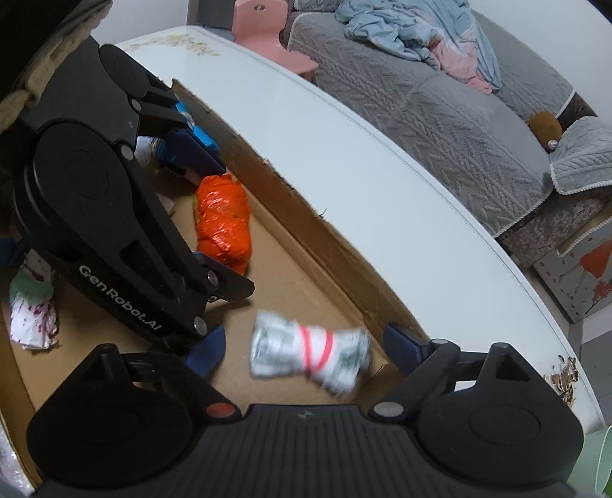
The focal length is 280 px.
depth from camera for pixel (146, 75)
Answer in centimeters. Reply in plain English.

Pixel (146, 75) sits 13 cm from the camera.

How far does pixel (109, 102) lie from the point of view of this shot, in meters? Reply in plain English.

Relative to the camera, pixel (109, 102) sits at a depth of 0.09 m.

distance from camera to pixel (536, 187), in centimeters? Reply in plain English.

Looking through the camera, pixel (536, 187) is about 66 cm away.

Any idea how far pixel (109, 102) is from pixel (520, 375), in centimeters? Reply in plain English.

The vector from pixel (109, 102) to pixel (520, 375) has a length of 19 cm.

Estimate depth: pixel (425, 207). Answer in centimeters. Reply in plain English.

Along the camera's viewing axis, pixel (425, 207) is 27 cm out.

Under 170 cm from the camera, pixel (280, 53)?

Yep

